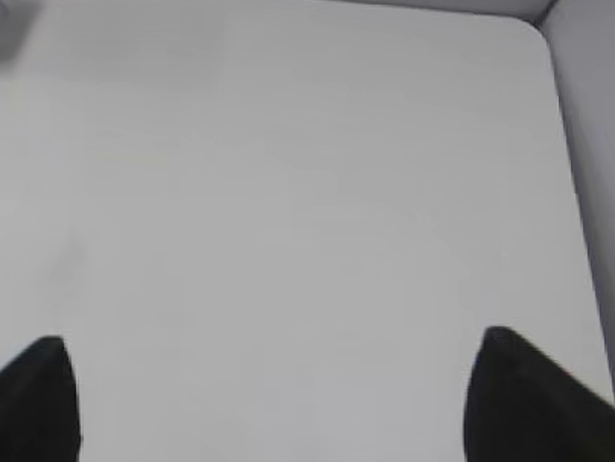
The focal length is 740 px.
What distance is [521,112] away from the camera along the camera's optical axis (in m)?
0.559

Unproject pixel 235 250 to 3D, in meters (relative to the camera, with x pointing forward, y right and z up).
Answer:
(0.466, -0.045, -0.012)

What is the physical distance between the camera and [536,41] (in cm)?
59.5

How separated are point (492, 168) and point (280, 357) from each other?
0.209 m

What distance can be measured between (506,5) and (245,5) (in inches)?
8.08

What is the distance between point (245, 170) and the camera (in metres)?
0.495

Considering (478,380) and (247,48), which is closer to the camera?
(478,380)

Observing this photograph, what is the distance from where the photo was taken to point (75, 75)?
1.664 ft

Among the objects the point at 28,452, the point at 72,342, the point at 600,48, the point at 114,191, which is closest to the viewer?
the point at 28,452

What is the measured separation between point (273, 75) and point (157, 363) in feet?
0.747

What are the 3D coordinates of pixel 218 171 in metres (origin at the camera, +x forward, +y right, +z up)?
(0.491, -0.059, 0.039)

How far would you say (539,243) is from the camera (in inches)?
20.01

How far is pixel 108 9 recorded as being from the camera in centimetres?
53.9

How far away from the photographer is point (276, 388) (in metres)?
0.428

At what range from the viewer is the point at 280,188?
1.619ft

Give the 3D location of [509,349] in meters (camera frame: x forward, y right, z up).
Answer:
(0.111, 0.030, -0.018)

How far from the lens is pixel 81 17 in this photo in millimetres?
532

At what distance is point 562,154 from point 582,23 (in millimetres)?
101

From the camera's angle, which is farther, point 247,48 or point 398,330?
point 247,48

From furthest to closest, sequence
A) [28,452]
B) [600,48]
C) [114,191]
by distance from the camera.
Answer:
1. [600,48]
2. [114,191]
3. [28,452]

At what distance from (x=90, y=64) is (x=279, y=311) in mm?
220

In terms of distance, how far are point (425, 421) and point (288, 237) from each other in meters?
0.140

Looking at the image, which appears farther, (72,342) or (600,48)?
(600,48)
